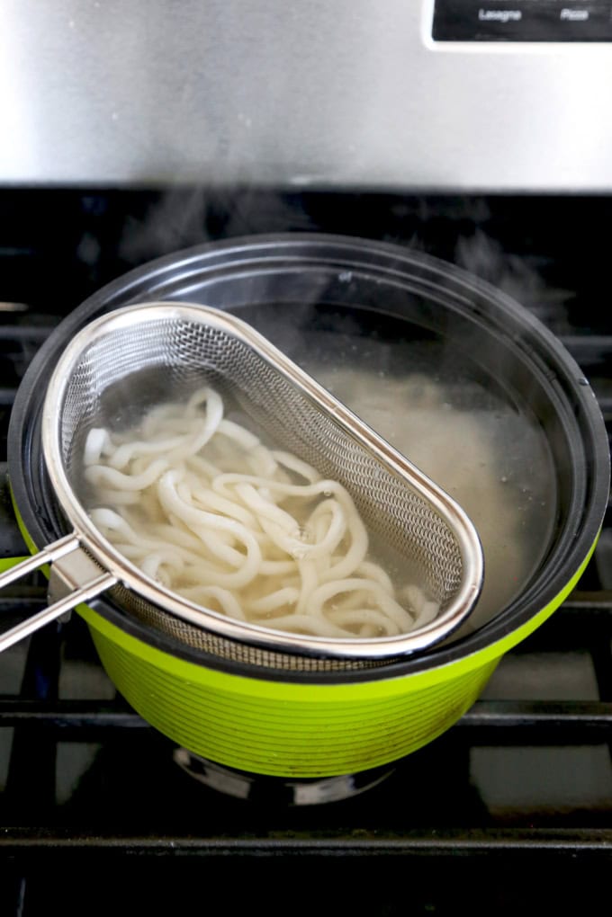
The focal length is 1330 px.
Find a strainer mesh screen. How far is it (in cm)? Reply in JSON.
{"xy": [281, 423], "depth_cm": 54.7}
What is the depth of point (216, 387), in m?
0.567
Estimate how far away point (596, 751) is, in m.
0.495
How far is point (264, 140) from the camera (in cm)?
57.2
